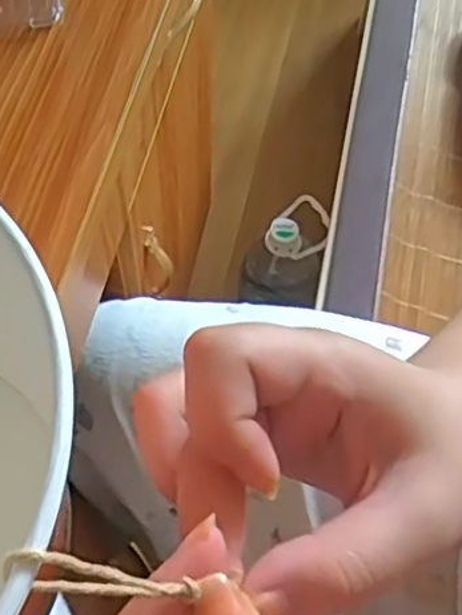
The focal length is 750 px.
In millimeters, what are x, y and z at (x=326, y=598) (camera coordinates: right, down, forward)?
(24, 73, 213)

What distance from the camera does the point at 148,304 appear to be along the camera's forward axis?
0.60 m

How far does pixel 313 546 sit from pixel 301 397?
38 millimetres

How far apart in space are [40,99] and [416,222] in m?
0.46

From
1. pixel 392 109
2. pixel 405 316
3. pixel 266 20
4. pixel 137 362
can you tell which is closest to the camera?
pixel 137 362

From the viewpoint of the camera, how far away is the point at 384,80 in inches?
31.69

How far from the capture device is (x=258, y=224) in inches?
53.92

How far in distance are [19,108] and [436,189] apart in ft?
1.62

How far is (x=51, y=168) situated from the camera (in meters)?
0.36

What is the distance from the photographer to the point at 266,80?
4.389 ft

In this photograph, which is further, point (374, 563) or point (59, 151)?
point (59, 151)

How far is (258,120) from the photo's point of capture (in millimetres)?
1350

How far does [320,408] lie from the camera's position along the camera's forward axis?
0.746ft

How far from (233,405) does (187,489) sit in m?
0.03

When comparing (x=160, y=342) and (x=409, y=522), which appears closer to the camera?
(x=409, y=522)

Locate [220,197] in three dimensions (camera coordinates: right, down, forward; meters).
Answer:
(-0.017, -0.184, 1.253)

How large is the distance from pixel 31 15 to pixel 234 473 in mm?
293

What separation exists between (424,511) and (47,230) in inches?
7.92

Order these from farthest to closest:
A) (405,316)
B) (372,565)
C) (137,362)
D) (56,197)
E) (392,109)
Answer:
(392,109) → (405,316) → (137,362) → (56,197) → (372,565)

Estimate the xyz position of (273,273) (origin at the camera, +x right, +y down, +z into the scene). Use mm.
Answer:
(54, -46, 997)

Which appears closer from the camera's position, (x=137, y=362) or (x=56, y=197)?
(x=56, y=197)

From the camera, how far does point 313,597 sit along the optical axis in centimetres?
21.2

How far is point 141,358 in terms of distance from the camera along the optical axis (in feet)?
1.79
